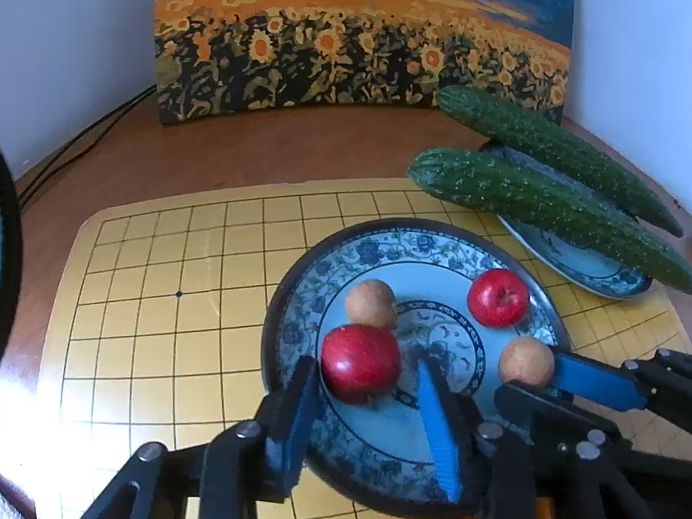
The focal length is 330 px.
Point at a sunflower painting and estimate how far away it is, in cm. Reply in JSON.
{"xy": [363, 20], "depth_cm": 24.6}
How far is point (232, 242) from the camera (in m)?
0.176
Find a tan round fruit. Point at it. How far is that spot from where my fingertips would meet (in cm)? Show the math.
Where the fingertips would meet: at (365, 367), depth: about 13.1 cm
Tan round fruit: at (370, 303), depth: about 13.7 cm
Forward = object depth - fingertip depth = 13.7 - 13.1 = 0.6 cm
Right of the fingertips: about 0.2 cm
Down from the fingertips: about -2.6 cm
Total distance = sqrt(forward^2 + right^2 + down^2) = sqrt(0.6^2 + 0.2^2 + (-2.6)^2) = 2.7 cm
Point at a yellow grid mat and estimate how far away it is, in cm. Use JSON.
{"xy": [163, 291], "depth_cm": 15.2}
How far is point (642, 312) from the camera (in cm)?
19.1
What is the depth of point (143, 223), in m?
0.176
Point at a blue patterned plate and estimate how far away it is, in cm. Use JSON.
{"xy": [380, 247], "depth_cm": 17.7}
